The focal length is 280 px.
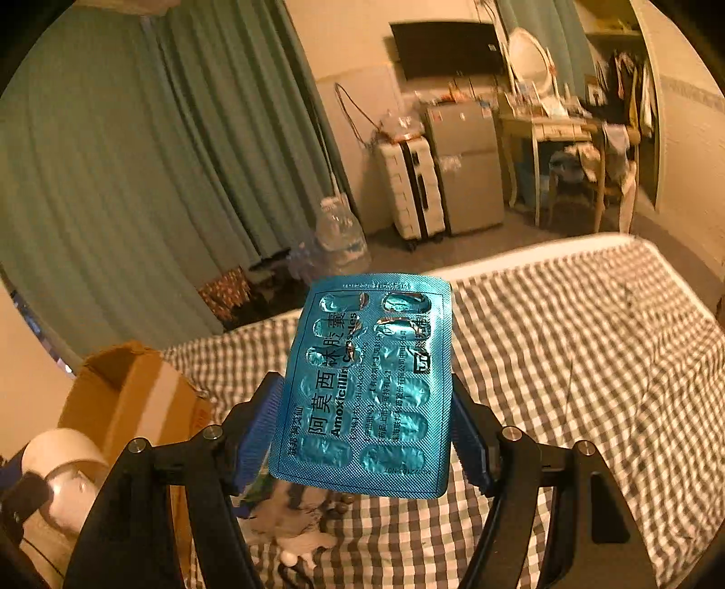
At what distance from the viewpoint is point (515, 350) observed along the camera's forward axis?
0.914ft

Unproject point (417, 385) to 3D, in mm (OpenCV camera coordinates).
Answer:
(20, 30, 98)

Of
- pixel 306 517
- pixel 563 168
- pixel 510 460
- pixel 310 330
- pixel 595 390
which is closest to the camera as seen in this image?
pixel 510 460

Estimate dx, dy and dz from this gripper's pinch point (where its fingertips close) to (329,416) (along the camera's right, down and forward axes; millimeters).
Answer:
(-13, 4, -34)

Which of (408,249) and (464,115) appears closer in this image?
(464,115)

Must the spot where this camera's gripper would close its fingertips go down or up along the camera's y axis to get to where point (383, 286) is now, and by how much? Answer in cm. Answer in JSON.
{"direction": "up", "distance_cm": 4.4}

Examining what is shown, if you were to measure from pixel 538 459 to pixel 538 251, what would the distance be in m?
0.423

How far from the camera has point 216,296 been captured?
1496mm

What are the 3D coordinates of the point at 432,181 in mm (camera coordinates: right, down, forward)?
(379, -662, 1384)

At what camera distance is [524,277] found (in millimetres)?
342

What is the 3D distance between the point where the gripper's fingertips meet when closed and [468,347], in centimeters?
21.2

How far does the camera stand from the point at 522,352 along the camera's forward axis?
0.275 m

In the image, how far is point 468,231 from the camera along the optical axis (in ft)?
5.306

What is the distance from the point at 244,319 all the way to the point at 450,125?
152.4 cm

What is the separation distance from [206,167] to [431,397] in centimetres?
204.8

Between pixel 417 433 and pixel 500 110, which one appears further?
pixel 500 110

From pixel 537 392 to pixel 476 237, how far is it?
149.4 cm

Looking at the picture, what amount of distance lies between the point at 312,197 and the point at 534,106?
1651 mm

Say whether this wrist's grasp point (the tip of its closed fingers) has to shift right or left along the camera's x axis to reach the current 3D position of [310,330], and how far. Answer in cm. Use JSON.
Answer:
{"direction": "left", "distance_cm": 2.3}

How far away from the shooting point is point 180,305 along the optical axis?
1.143 metres

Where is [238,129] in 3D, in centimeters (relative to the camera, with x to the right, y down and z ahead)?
(-82.8, -116.4, 146.2)

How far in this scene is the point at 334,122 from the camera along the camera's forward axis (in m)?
1.493

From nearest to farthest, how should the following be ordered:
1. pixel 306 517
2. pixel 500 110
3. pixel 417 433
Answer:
pixel 417 433 < pixel 306 517 < pixel 500 110

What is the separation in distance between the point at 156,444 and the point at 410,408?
0.974 feet

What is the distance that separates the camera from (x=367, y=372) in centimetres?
10.3

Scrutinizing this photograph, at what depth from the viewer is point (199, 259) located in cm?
147.1

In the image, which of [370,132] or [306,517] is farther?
[370,132]
